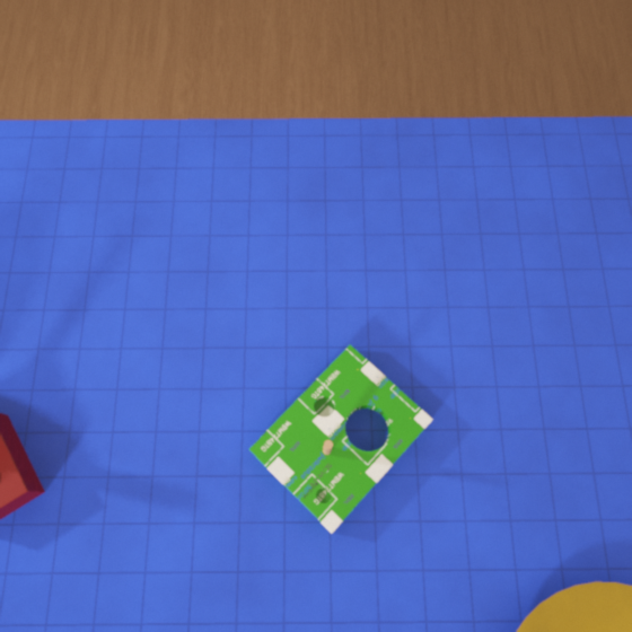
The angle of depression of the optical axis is 72°.
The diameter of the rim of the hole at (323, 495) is 0.4 inches.
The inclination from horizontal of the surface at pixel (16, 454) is 89°.
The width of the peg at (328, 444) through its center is 0.2 inches.
